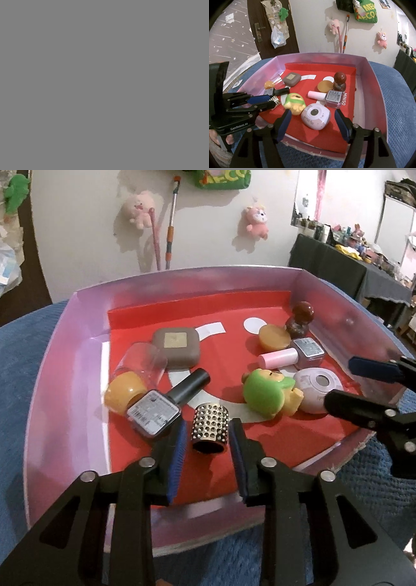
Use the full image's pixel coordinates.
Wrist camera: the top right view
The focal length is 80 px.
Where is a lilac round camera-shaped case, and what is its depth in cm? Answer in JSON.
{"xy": [316, 116], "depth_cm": 12.4}
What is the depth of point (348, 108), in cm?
15.0
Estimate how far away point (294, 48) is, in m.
1.253
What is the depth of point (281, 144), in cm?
11.6
